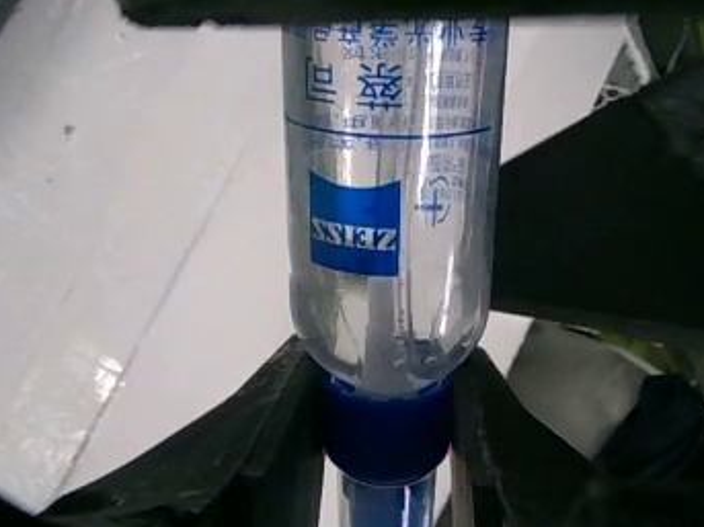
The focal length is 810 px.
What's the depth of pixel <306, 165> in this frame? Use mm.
115
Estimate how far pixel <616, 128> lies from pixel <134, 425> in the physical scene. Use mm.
366
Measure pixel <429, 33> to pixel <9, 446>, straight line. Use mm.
361
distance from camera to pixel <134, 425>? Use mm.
459
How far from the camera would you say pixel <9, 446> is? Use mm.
396
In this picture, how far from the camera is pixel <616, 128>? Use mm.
159
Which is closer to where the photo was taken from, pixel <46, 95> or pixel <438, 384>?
pixel <438, 384>
